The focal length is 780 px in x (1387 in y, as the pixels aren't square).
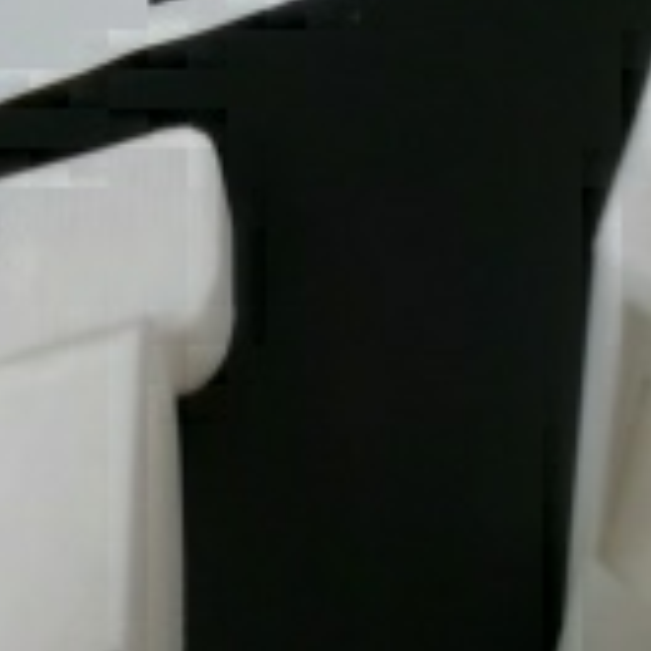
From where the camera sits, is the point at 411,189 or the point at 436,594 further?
the point at 411,189

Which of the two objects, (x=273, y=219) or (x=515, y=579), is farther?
(x=273, y=219)

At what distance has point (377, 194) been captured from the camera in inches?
7.58

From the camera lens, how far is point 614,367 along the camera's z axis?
9.5 cm

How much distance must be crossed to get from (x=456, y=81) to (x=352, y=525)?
0.261ft

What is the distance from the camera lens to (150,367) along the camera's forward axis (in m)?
0.152

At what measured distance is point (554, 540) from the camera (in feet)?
0.492

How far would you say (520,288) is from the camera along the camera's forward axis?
0.572 ft

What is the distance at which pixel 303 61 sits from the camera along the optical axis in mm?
216

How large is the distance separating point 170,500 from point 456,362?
0.062 metres

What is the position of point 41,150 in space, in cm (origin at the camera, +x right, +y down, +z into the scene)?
(-7.6, -2.6, 21.8)

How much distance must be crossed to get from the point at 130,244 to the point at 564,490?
3.75 inches

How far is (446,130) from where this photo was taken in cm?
19.7

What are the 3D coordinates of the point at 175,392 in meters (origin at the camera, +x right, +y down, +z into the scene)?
(-0.031, 0.008, 0.166)

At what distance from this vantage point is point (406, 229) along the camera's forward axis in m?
0.187

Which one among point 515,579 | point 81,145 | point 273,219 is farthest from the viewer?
point 81,145

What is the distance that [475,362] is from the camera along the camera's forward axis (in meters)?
0.169

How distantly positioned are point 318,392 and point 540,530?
51 mm

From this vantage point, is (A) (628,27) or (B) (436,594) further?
(A) (628,27)

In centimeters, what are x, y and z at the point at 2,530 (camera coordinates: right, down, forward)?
(-5.4, 1.9, 13.6)

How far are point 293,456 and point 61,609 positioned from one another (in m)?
0.053

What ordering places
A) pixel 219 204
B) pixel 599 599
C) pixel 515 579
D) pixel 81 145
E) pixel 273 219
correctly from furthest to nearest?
pixel 81 145 → pixel 273 219 → pixel 219 204 → pixel 515 579 → pixel 599 599
